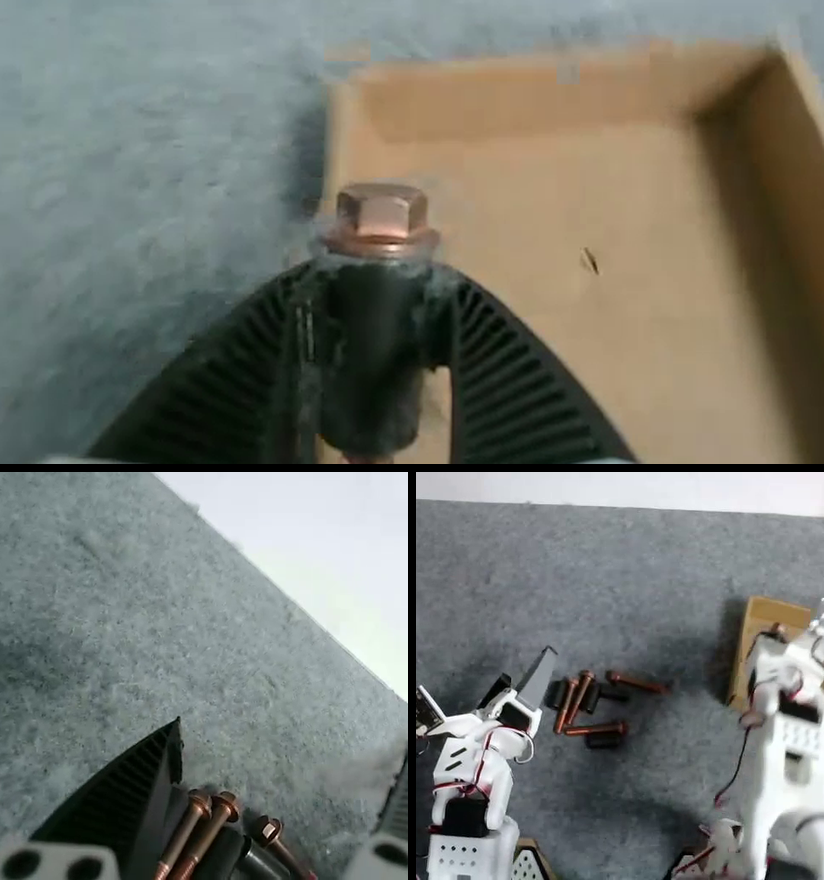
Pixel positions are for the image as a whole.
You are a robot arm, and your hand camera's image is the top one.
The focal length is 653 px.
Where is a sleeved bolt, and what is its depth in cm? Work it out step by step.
Pixel: (384, 220)
Edges: (334, 220), (427, 220)
Span in pixels = 427 - 334 = 93 px
Real span ≈ 1.7 cm
Depth = focal length * real span / span in pixels = 653 * 1.7 / 93 = 11.9 cm
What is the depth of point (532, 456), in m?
0.083
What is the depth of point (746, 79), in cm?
23.9
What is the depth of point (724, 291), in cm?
22.1
